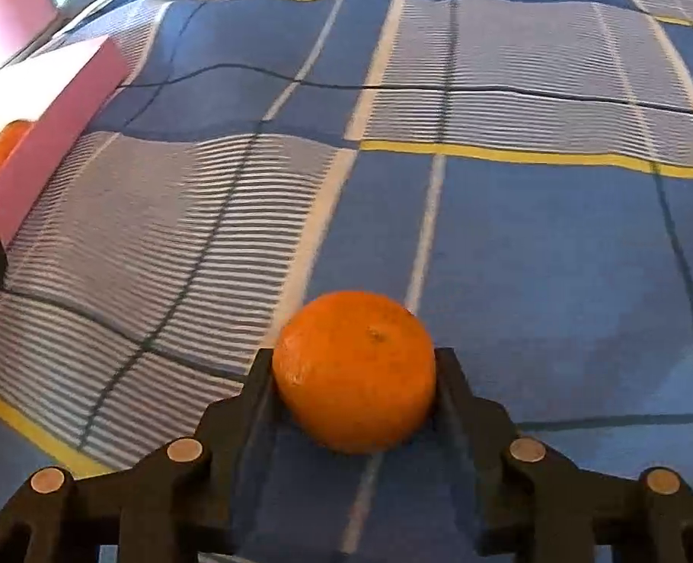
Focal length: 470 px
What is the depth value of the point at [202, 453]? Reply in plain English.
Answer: 3 inches.
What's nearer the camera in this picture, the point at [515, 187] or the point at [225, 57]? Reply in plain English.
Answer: The point at [515, 187] is nearer the lens.
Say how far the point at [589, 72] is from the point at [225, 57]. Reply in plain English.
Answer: Just about 8 inches.
